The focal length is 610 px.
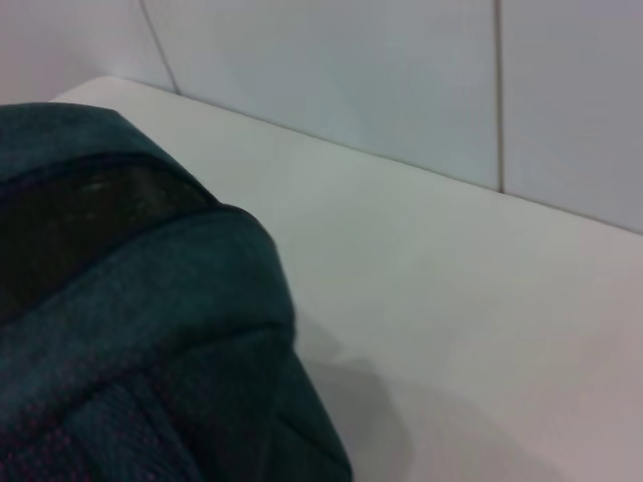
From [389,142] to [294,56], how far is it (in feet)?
0.35

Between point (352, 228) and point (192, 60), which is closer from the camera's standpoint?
point (352, 228)

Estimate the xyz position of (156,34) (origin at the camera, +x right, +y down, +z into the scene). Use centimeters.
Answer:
(-17.9, -21.7, 63.8)

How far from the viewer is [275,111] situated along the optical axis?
0.57 m

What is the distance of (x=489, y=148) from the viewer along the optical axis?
0.42 m

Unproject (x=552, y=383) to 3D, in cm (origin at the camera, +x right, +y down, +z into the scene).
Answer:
(11.4, 7.1, 31.2)

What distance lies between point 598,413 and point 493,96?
0.20 meters

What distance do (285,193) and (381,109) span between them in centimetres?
9.9

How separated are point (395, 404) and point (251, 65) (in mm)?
355

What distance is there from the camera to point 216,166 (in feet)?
1.76

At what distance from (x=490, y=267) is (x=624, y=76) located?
13.0cm

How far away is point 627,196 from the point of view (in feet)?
1.22

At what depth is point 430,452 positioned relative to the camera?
29.1 cm

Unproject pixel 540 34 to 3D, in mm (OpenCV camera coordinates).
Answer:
(120, -119, 349)

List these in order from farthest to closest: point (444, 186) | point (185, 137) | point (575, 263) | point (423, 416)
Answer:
point (185, 137), point (444, 186), point (575, 263), point (423, 416)

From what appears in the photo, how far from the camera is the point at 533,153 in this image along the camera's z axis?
40.0 cm

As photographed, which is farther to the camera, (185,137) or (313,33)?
(185,137)

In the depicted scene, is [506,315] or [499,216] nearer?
[506,315]

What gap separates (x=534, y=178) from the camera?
16.22 inches

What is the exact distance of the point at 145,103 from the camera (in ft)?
2.18

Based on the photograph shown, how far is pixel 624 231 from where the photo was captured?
1.272 ft

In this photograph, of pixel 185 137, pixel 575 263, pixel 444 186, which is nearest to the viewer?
pixel 575 263

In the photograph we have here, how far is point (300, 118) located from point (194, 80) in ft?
0.52
